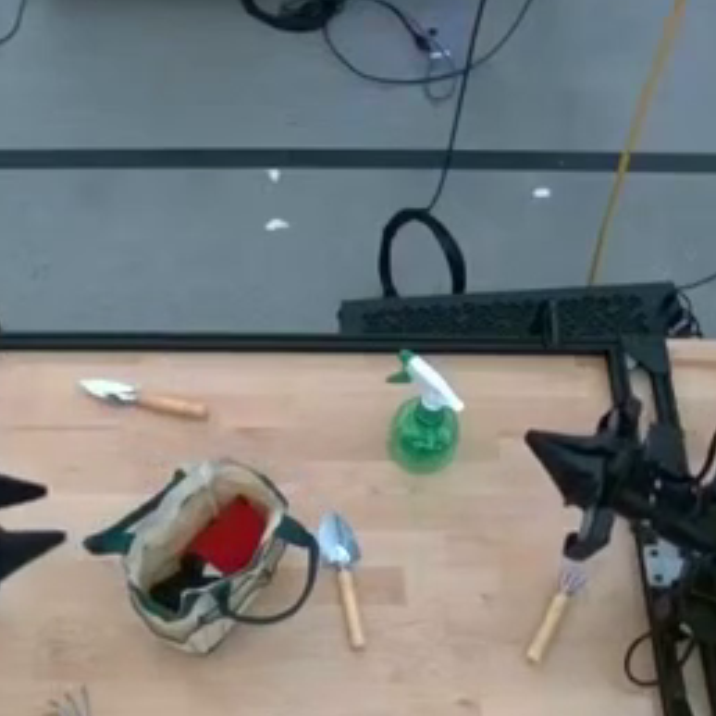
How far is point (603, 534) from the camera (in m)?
0.79
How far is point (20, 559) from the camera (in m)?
0.78
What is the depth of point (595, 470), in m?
0.82
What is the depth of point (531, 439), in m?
0.85
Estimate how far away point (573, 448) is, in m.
0.85
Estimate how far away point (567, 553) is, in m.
0.82
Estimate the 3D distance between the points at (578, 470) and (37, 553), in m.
0.51
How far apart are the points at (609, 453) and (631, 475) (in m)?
0.03
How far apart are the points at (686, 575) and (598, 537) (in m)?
0.20
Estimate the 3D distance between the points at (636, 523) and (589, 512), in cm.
6.2
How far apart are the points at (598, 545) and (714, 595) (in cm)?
19.1
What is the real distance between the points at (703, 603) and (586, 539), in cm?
20.8
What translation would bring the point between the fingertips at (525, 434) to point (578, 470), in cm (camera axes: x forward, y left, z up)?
-2.0, -4.4, -3.5
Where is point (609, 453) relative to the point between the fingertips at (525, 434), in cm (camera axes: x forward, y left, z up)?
-0.8, -7.8, -1.9
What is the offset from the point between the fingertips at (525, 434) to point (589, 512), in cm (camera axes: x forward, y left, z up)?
-3.0, -5.1, -7.4
